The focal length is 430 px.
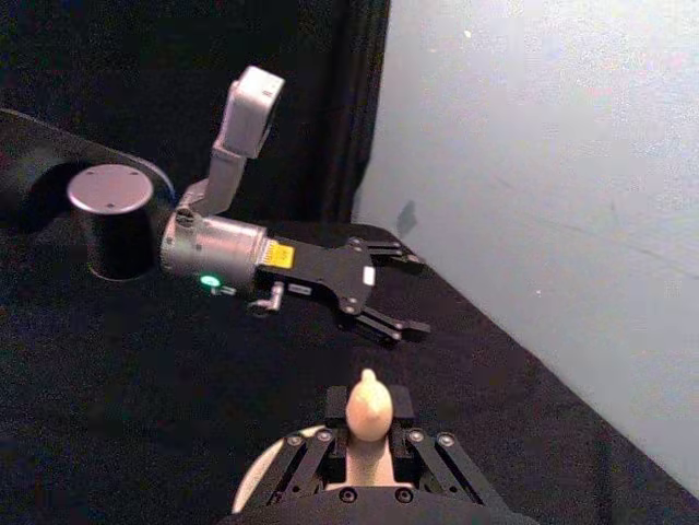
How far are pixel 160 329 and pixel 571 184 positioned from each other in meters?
0.495

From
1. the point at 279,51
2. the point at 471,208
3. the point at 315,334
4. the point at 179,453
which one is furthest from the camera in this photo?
the point at 279,51

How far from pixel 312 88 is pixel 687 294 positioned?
74.3 centimetres

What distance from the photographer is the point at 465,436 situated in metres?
0.405

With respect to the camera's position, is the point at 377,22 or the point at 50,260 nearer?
the point at 50,260

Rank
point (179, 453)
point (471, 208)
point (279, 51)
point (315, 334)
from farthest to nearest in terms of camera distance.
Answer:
point (279, 51) → point (471, 208) → point (315, 334) → point (179, 453)

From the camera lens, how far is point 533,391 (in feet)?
1.568

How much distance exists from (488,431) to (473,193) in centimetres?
36.6

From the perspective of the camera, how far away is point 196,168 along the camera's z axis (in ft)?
2.844

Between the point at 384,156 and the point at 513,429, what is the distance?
2.041 feet

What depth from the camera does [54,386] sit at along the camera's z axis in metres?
0.363

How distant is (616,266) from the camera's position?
453mm

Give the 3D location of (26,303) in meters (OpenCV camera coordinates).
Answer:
(-0.345, 0.044, 0.458)

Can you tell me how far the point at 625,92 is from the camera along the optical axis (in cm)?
44.2

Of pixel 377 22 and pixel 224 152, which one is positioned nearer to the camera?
pixel 224 152

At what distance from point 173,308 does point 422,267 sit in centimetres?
29.6

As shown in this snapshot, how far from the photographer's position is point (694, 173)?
1.270ft

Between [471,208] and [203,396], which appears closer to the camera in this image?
[203,396]

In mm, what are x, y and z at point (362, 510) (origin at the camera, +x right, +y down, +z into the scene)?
(3, 54, 93)

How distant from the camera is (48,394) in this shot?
1.165 feet

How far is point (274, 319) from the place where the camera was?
0.524 meters

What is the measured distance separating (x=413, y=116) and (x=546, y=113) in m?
0.309

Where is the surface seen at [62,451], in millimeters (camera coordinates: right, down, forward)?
(-207, 137, 311)
